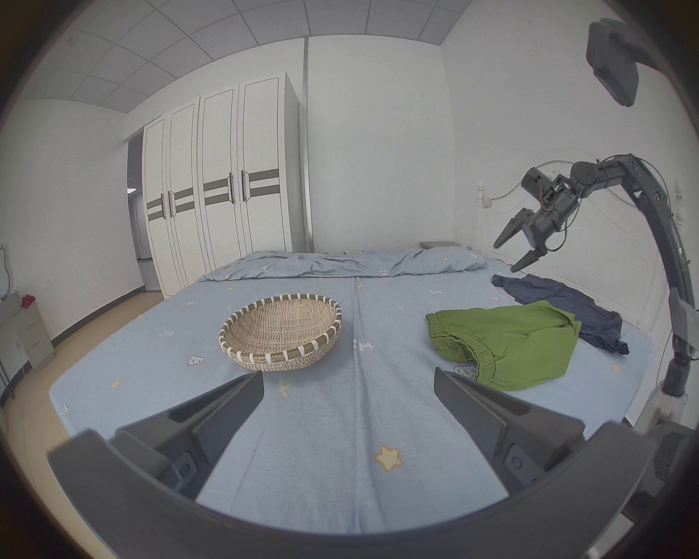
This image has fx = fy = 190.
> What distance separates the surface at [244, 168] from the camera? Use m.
1.190 metres
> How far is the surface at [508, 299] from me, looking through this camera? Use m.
0.586 metres
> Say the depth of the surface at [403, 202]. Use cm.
179.8 centimetres
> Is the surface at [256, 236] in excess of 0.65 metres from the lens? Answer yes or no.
yes
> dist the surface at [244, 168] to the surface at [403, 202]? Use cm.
147.6 centimetres
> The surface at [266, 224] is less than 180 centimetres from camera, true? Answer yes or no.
yes
